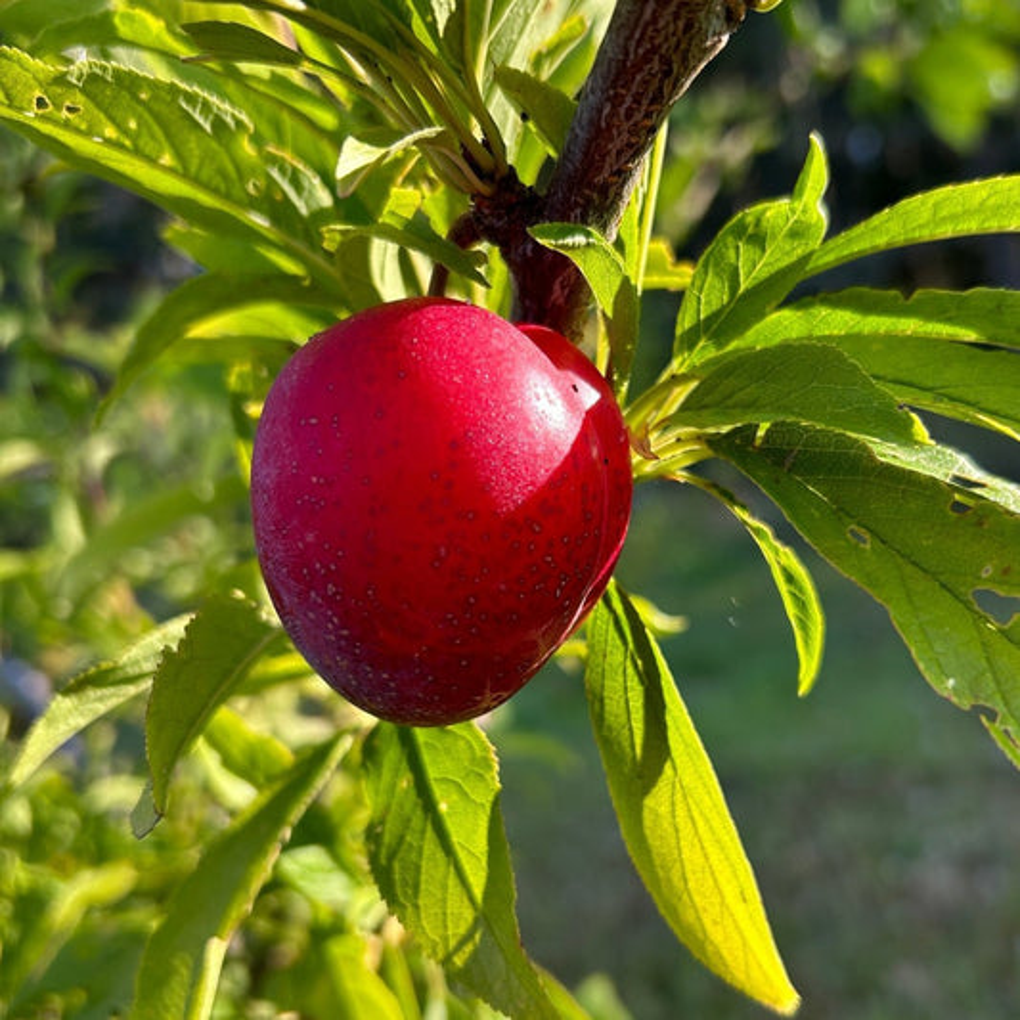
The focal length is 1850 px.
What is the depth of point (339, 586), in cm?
21.4
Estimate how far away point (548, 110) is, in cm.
22.9
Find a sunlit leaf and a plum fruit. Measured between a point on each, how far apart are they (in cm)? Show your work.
Sunlit leaf: at (678, 806), depth ≈ 25.5 cm
Plum fruit: at (435, 506), depth ≈ 21.2 cm
Difference in the image plane ≈ 5.2 cm
Depth difference = 25.5 - 21.2 = 4.3 cm
Distance = sqrt(difference in the image plane^2 + depth difference^2) = sqrt(5.2^2 + 4.3^2) = 6.7 cm
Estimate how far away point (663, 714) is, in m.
0.253
